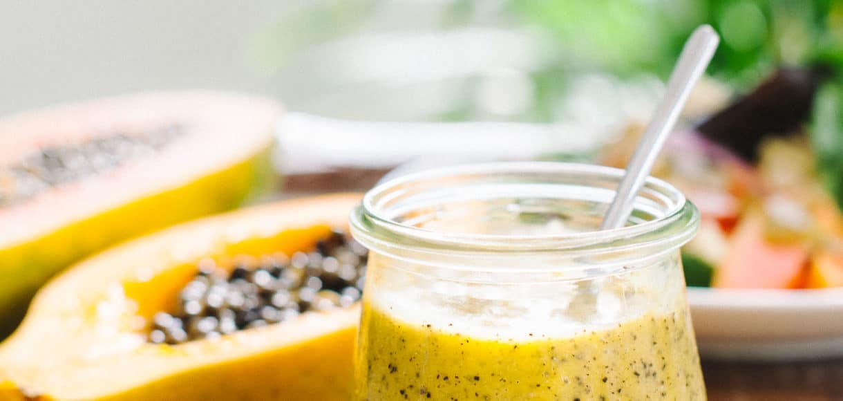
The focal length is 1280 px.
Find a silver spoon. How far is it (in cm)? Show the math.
Position in the image: (662, 122)
Edge pixels: (609, 228), (709, 27)
Span in pixels = sqrt((709 - 609)**2 + (228 - 27)**2) = 225 px
Physical span ~ 5.6 cm
Depth = focal length * physical span / span in pixels = 1280 * 5.6 / 225 = 31.9 cm
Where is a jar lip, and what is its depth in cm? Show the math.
Position in the image: (472, 243)
Edge pixels: (353, 214), (697, 217)
Span in pixels = sqrt((697 - 353)**2 + (217 - 214)**2) = 344 px
Physical span ~ 7.8 cm
Depth = focal length * physical span / span in pixels = 1280 * 7.8 / 344 = 29.0 cm
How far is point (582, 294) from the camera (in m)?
0.292
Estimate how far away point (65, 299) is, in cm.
44.6
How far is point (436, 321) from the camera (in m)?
0.293
